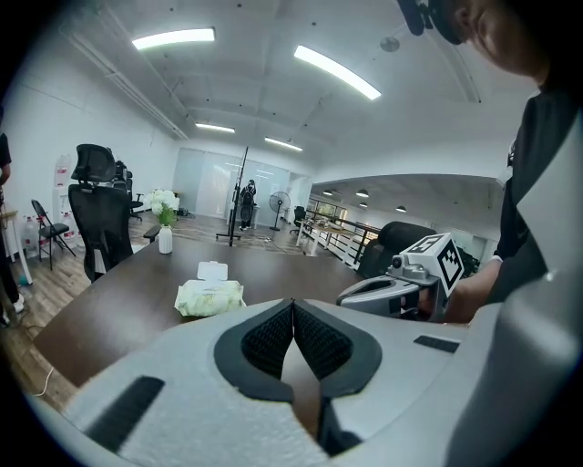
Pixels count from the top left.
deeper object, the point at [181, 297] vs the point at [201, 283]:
The point at [201, 283]
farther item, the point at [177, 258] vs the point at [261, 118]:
The point at [261, 118]
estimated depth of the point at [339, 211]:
18.7 feet
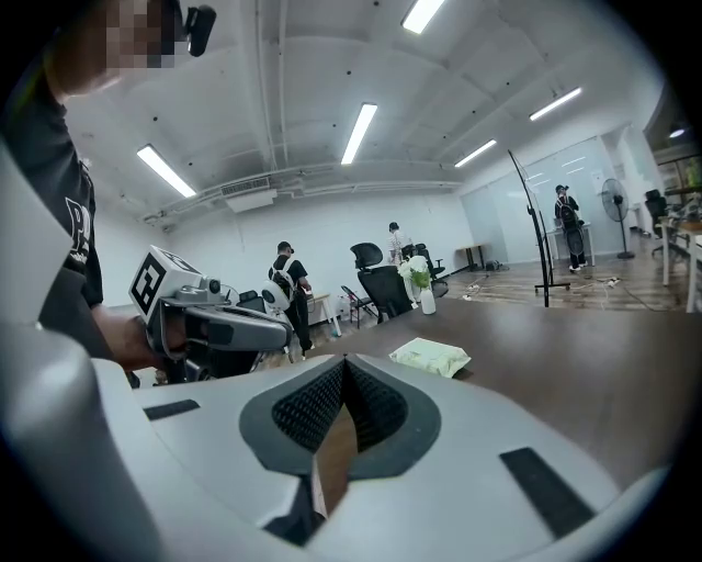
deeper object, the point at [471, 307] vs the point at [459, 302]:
The point at [459, 302]
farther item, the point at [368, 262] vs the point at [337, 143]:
The point at [337, 143]
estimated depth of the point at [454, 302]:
2.5 feet
